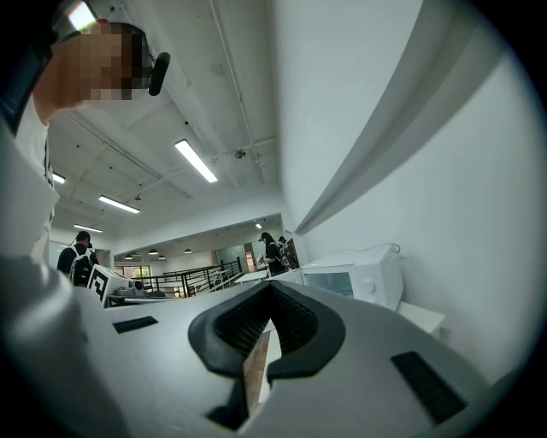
| range to point (x=195, y=217) | 3.56 metres |
| depth at the microwave at (x=364, y=272) | 0.37 metres |
| point (x=194, y=216) to the microwave at (x=364, y=272) straight line | 4.22 metres |
| true distance point (x=358, y=246) to point (x=291, y=273) | 0.61 metres |
| farther target (point (x=373, y=254), point (x=173, y=265)) | point (x=173, y=265) |
| camera depth of point (x=194, y=216) | 3.57 metres |
| point (x=172, y=198) range from camera | 3.70 metres |
| Distance (point (x=195, y=217), point (x=173, y=265)) | 2.77 metres |
